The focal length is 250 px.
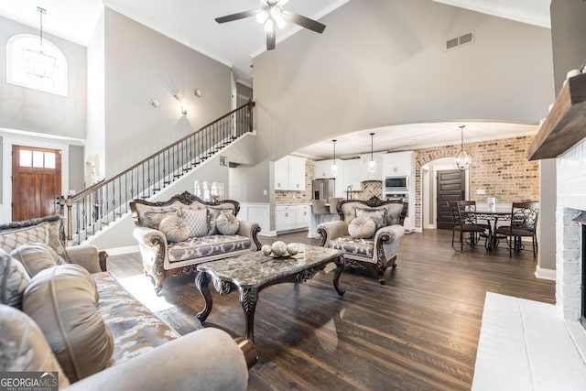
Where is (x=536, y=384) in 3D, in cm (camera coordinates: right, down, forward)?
(136, 106, 139)

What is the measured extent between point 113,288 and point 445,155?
7.80 m

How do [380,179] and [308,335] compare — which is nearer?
[308,335]

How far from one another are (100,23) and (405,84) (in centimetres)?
651

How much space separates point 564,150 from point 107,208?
676 cm

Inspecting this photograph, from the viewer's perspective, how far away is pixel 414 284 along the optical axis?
300cm

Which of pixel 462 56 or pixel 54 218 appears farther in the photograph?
pixel 462 56

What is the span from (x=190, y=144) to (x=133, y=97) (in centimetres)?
160

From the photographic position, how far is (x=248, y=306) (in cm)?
177

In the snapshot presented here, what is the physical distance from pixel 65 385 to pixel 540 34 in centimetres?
546

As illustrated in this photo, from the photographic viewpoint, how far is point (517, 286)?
9.50 ft

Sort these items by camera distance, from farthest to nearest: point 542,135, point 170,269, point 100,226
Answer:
point 100,226
point 170,269
point 542,135

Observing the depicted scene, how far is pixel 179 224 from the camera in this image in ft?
10.8

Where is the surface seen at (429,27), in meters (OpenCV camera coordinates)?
(2.34, -2.88, 4.23)

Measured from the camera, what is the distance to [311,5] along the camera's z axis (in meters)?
5.45

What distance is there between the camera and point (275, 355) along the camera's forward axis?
1.68 meters

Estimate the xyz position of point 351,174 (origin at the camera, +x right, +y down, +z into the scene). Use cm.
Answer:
(195, -70, 828)

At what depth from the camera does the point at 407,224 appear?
7.27 meters

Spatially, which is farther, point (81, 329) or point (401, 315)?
point (401, 315)

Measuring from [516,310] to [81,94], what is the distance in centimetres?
929

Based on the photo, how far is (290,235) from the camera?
672 centimetres

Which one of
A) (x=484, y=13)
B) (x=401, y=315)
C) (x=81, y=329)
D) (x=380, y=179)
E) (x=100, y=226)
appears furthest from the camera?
(x=380, y=179)

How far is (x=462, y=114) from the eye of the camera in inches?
156
